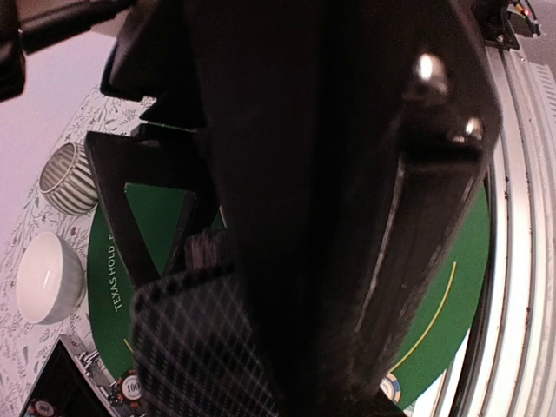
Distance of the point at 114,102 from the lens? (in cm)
49.0

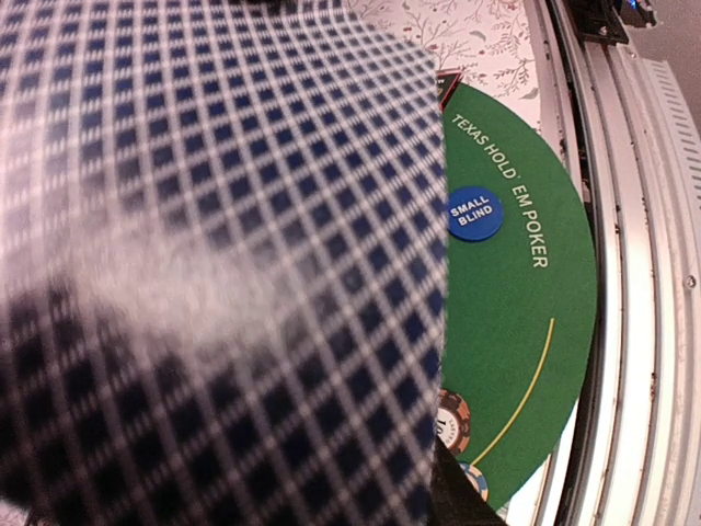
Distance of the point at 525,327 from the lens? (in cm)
22.9

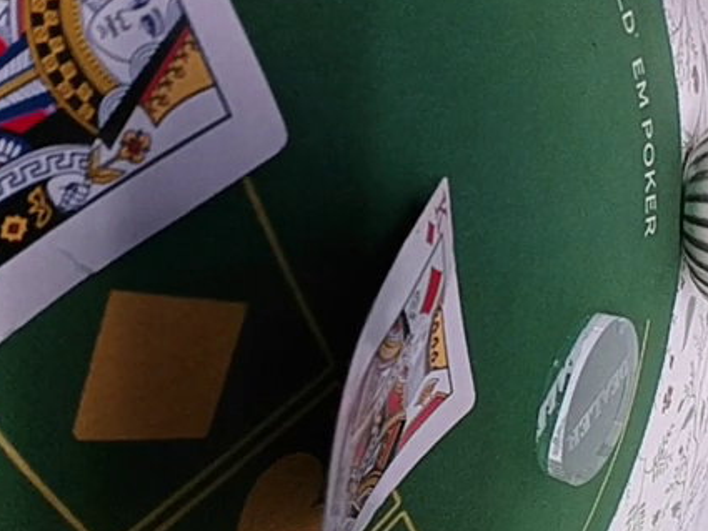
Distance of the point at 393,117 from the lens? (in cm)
10.8

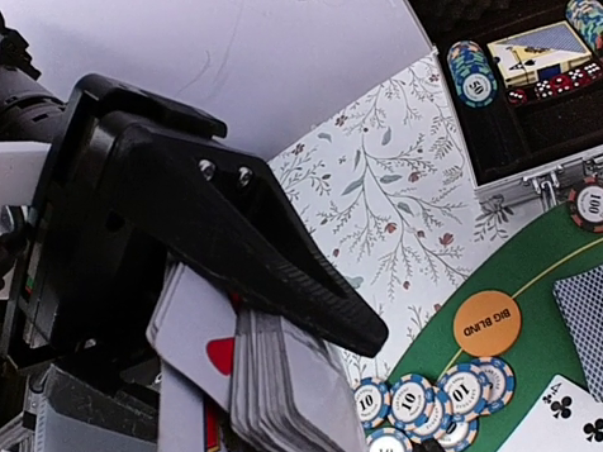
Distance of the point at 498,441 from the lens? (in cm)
22.5

